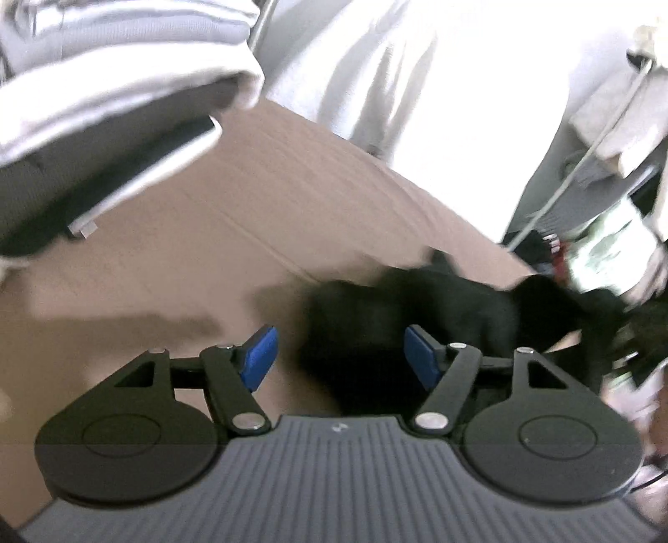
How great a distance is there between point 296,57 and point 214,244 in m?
0.753

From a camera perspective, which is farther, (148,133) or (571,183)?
(571,183)

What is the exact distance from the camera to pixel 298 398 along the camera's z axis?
0.257 m

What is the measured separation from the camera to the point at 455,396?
2.89 inches

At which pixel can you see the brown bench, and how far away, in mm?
[208,250], 315 mm

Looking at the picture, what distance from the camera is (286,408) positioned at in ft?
0.805

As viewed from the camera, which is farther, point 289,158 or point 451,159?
point 451,159

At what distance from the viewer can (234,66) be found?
0.307 meters

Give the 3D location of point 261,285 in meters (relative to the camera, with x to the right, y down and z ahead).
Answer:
(-0.079, 0.007, 0.321)

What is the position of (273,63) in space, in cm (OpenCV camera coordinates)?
(-22.5, -76.1, 89.7)

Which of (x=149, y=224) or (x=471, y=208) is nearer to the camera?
(x=149, y=224)

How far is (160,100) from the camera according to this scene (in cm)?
25.7

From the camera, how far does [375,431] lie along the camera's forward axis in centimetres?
6.2

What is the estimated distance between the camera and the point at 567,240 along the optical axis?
3.283ft

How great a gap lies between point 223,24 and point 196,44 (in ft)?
0.139

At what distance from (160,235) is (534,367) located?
0.337m

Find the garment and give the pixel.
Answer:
[418, 309]

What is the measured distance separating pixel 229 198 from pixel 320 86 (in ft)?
2.071

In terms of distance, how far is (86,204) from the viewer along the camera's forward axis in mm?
241
